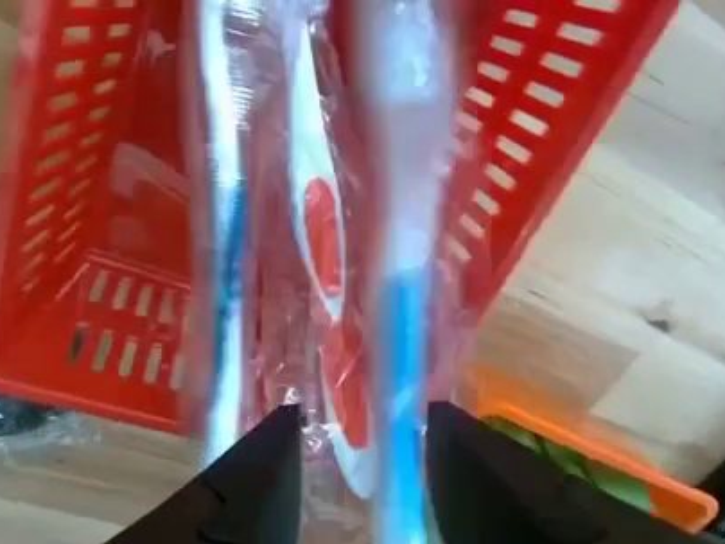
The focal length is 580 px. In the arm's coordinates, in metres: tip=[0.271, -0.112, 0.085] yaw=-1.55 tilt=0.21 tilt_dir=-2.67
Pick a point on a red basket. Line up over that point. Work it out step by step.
Red basket: at (72, 270)
Spot straight below the gripper: (322, 231)
Gap right in the picture ≈ -0.076 m
Gap up in the picture ≈ -0.002 m
Picture right, in the arm's axes = (cos(yaw), sin(yaw)) = (cos(-1.55), sin(-1.55)) = (0.021, -1.000)
Picture up, in the arm's axes = (-sin(yaw), cos(yaw)) = (1.000, 0.021)
Move = gap right × picture right + gap up × picture up = -0.076 × (0.021, -1.000) + (-0.002) × (1.000, 0.021) = (-0.004, 0.076) m
New position = tip + move = (0.271, -0.112) + (-0.004, 0.076) = (0.267, -0.036) m
Distance to move = √((-0.004)² + 0.076²) = 0.076 m
Lined up before moving (within 0.02 m)? 0.076 ≥ 0.02, so no
